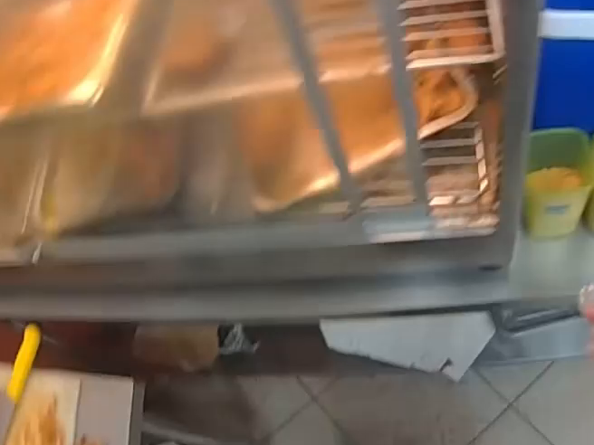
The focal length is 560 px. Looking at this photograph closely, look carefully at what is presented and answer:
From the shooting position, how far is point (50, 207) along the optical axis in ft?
2.541

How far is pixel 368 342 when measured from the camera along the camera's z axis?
1.373m

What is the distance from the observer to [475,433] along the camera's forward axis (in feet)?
4.445

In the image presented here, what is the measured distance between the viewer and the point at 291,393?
1563 millimetres

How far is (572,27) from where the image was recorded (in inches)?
18.87

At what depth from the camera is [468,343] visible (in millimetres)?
1316

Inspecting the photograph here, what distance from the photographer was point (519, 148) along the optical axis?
0.500 metres

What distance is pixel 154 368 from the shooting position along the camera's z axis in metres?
1.521
